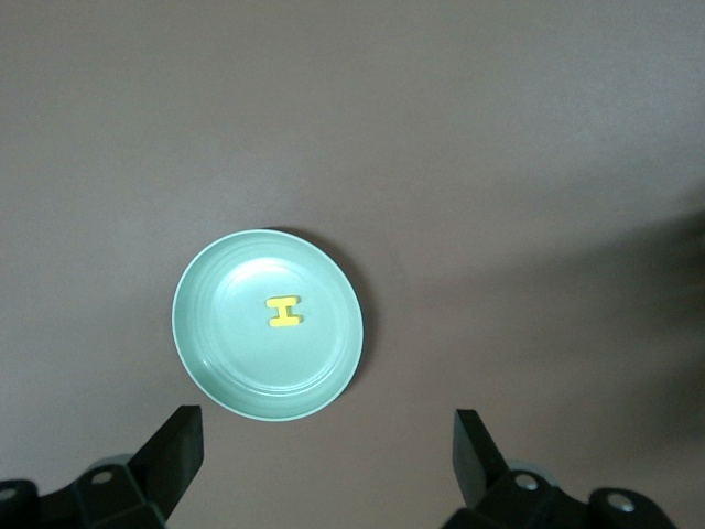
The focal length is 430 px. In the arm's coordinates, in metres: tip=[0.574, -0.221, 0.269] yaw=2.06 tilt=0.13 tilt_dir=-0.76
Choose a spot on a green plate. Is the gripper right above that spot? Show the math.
Green plate: pixel (210, 364)
Spot straight below the gripper: (378, 295)
Error right in the picture ≈ -0.181 m
Error up in the picture ≈ -0.075 m
Picture right, in the arm's axes = (cos(yaw), sin(yaw)) = (cos(2.06), sin(2.06)) = (-0.470, 0.883)
Picture up, in the arm's axes = (-sin(yaw), cos(yaw)) = (-0.883, -0.470)
Move = error right · picture right + error up · picture up = -0.181 · (-0.470, 0.883) + (-0.075) · (-0.883, -0.470) = (0.151, -0.125) m
New position = tip + move = (0.574, -0.221) + (0.151, -0.125) = (0.725, -0.346) m
Distance to move = √(0.151² + (-0.125)²) = 0.196 m
Lined up (within 0.02 m)? 0.196 ≥ 0.02, so no
